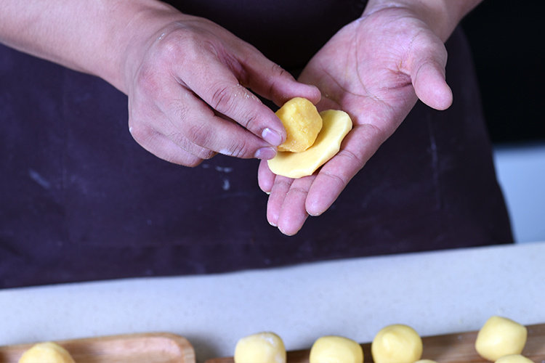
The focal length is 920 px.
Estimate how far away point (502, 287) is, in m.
0.67
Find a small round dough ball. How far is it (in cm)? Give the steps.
Location: (299, 124)
Endpoints: (298, 152), (301, 97)
Size in the image = √((301 − 298)² + (152 − 97)²) = 55 px
True size ≈ 3.5 cm
Distance = focal length × true size ÷ size in the image = 920 × 3.5 ÷ 55 = 58.5 cm
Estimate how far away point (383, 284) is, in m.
0.68
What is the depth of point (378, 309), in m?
0.66
